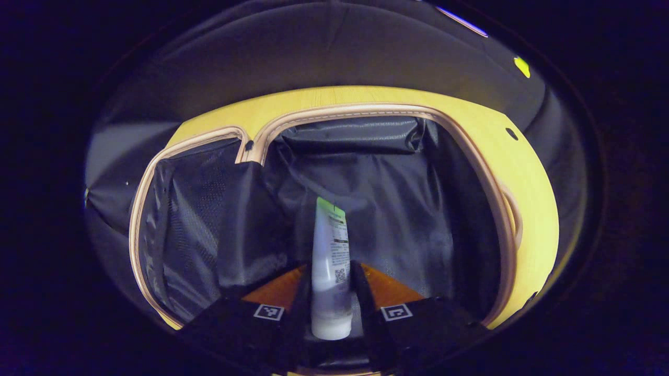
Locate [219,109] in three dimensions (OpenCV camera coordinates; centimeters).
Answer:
(-27.5, -22.3, 28.6)

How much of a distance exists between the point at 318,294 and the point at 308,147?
0.581ft

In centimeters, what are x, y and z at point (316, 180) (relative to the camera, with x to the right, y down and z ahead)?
(-2.2, -1.5, 21.0)

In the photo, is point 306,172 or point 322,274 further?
point 306,172

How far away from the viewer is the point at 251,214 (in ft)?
0.405

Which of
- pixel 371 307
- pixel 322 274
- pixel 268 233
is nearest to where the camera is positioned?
pixel 371 307

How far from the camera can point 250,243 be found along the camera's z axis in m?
0.110

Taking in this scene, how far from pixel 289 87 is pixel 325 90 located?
74 millimetres

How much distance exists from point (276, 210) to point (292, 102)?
0.796 ft

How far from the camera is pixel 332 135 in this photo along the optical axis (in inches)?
7.41

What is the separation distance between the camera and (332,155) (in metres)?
0.214

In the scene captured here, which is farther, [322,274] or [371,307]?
[322,274]

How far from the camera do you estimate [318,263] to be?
110 mm

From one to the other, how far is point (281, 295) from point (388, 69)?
386 millimetres

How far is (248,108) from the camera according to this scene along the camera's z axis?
27.6 centimetres

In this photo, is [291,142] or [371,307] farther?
[291,142]

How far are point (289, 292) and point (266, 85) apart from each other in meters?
0.366

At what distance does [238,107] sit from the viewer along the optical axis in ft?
0.926

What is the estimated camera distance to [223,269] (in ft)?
0.291

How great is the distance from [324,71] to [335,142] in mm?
189

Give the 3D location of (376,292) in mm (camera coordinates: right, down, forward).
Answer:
(26, 70, 83)

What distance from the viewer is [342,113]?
0.170 metres

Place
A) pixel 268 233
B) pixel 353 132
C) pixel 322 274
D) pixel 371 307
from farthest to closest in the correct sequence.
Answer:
pixel 353 132, pixel 268 233, pixel 322 274, pixel 371 307
